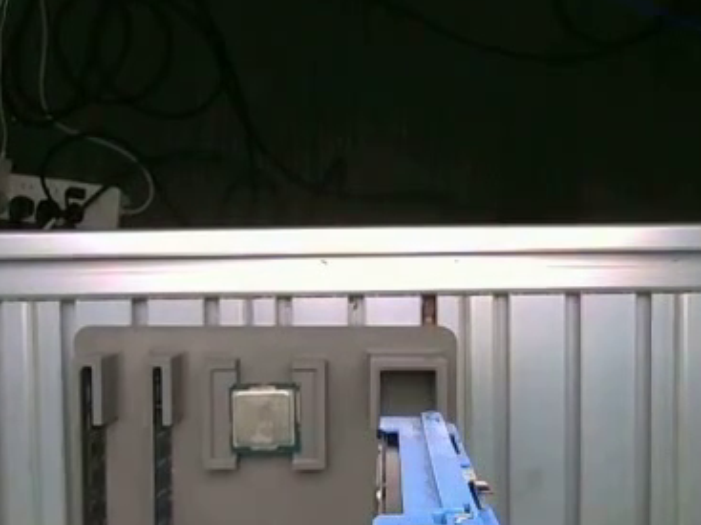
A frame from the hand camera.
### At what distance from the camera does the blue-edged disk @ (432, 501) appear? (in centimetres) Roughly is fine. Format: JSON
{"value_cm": 16}

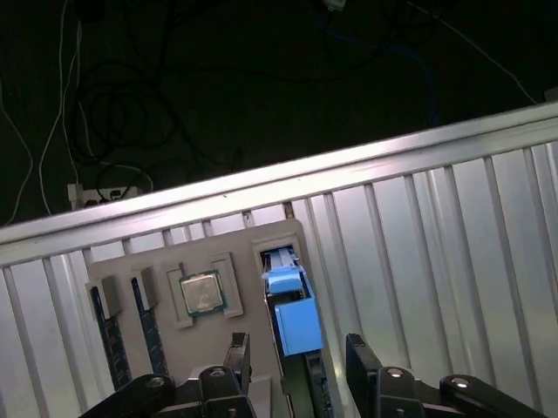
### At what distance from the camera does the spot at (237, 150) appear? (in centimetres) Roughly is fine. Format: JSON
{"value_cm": 115}

